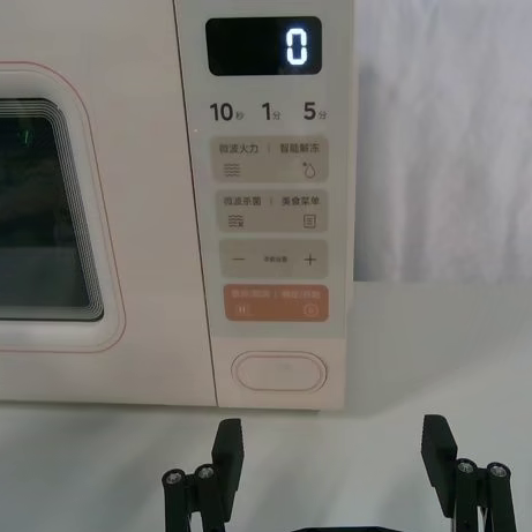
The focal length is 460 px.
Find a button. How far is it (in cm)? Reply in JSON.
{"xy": [278, 372], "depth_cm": 27.6}
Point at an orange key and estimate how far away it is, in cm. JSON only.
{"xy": [275, 302], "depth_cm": 25.7}
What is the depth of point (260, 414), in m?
0.301
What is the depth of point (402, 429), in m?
0.290
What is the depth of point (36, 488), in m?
0.245
